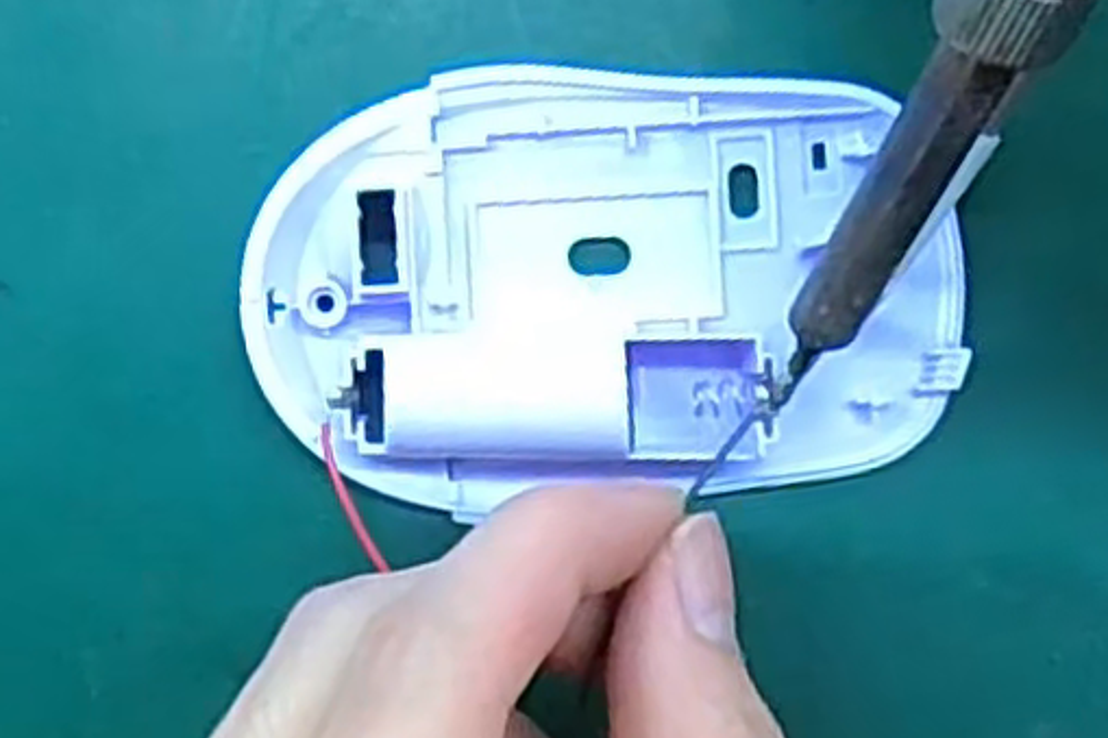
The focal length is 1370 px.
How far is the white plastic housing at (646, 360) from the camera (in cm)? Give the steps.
Opposite edges: (241, 324), (964, 241)
Actual span ~ 10.1 cm
Span in the image = sqrt((964 - 241)**2 + (324 - 241)**2) = 728 px
Depth = focal length * actual span / span in the image = 1370 * 10.1 / 728 = 19.0 cm
